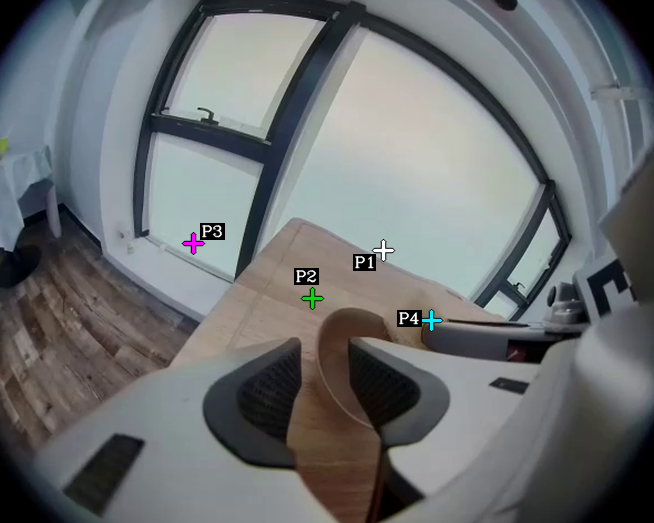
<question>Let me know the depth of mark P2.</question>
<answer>23 cm</answer>
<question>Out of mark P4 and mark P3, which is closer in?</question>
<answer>mark P4</answer>
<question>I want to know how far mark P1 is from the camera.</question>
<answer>90 cm</answer>
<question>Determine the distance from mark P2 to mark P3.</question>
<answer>104 cm</answer>
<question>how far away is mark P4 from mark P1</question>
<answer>80 cm</answer>
